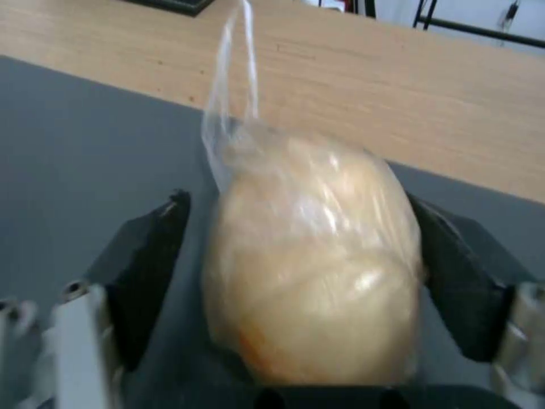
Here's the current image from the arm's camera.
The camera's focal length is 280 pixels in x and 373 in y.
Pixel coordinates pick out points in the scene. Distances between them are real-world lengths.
The vector from the spot at 410,55 to the spot at 77,140 has a length of 29.4 cm.
In this image, the depth of the spot at 37,240 is roughly 11.6 cm.
Looking through the camera, the spot at 410,55 is about 28.1 cm away.
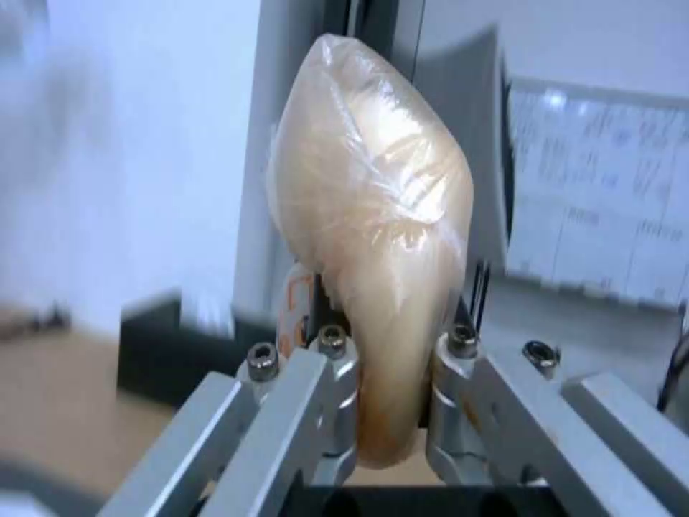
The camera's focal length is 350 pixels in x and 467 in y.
The vector from the spot at 26,278 to the spot at 620,142 has a length of 305.8 cm.
In this image, the depth of the spot at 620,142 is roughly 233.9 cm.
Looking through the camera, the spot at 174,239 is about 63.6 cm away.
